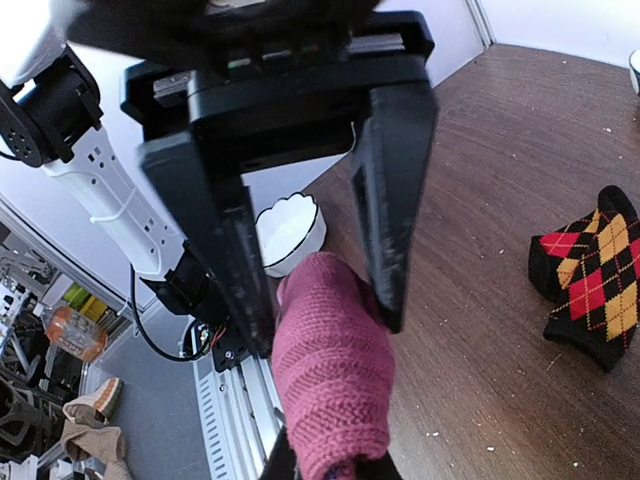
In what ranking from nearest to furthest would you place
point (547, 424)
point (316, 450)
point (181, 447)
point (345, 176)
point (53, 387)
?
point (316, 450) → point (547, 424) → point (181, 447) → point (345, 176) → point (53, 387)

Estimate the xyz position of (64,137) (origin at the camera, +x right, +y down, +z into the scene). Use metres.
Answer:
(-0.237, -0.091, 0.236)

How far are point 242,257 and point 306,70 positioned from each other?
0.185ft

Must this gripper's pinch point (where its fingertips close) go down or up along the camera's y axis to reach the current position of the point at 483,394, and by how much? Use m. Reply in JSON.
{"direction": "down", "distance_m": 0.079}

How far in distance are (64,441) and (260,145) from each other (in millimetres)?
686

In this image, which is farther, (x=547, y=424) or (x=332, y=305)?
(x=547, y=424)

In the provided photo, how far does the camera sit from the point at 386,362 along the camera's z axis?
0.271 ft

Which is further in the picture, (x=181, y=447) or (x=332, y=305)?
(x=181, y=447)

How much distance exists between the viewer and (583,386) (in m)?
0.198

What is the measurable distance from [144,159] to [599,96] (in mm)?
557

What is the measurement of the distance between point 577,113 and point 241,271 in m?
0.497

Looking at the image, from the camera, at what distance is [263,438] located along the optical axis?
329 mm

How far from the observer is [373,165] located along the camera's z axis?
0.092m

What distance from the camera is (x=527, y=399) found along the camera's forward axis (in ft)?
0.724

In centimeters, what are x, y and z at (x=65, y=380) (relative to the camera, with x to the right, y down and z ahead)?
(-252.0, 138.6, 242.0)

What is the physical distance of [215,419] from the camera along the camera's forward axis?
0.378 m

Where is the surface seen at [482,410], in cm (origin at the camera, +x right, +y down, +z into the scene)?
(13.2, 14.4, 23.7)

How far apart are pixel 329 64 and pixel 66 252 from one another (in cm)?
70.0

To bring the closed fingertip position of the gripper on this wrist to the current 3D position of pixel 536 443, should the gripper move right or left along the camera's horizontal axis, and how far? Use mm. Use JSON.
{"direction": "right", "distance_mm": 162}

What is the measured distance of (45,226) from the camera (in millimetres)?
506

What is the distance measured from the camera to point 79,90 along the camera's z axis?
0.236 m

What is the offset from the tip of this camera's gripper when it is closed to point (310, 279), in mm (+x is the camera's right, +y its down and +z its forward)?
(-6, -41, 21)

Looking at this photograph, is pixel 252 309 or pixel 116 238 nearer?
pixel 252 309

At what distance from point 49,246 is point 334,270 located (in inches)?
26.72

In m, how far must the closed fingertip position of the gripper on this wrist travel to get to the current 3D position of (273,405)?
0.306

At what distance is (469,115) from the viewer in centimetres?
48.9

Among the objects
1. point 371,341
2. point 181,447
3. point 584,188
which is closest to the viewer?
point 371,341
